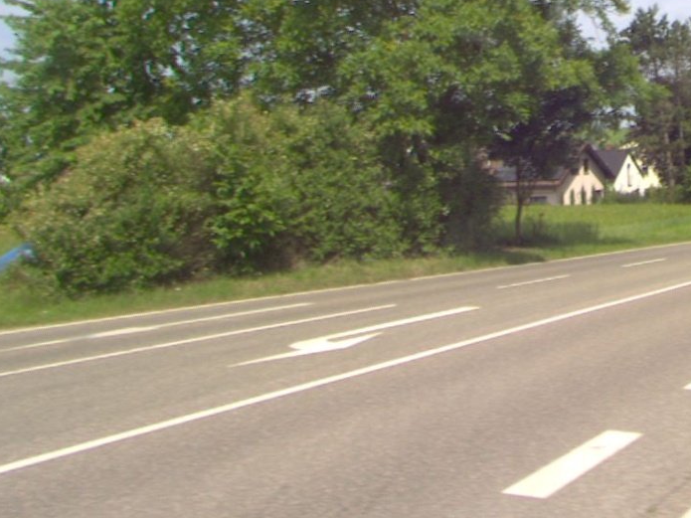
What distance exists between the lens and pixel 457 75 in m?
20.8

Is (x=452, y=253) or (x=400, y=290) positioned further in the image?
(x=452, y=253)

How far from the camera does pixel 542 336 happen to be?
10592 millimetres

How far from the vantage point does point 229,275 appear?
17.6 metres

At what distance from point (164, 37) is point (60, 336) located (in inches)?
477

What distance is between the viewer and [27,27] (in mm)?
26851

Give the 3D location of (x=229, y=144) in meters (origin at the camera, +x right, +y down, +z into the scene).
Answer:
(-1.90, -1.88, 17.42)

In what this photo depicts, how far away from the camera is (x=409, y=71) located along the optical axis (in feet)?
70.2

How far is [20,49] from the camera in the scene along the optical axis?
29.2 m

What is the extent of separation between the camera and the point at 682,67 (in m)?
67.9

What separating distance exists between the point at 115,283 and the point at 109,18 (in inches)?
510

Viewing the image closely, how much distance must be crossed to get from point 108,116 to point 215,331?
1517 centimetres

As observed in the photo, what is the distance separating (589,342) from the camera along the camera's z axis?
9.99 m

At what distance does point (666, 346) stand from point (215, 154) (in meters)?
9.94

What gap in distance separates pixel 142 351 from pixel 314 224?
913 centimetres

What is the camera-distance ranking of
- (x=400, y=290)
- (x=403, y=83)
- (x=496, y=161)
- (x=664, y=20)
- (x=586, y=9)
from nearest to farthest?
(x=400, y=290) < (x=403, y=83) < (x=586, y=9) < (x=496, y=161) < (x=664, y=20)

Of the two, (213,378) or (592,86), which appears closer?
(213,378)

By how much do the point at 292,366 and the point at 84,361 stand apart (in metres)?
2.08

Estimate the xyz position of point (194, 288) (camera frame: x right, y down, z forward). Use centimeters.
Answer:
(-227, 43, 1631)

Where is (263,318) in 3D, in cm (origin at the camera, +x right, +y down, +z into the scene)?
(-99, 73, 1328)

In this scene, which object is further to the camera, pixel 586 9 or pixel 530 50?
pixel 586 9

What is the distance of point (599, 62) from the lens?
26.9 metres

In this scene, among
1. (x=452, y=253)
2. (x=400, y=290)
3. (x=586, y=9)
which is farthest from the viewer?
(x=586, y=9)
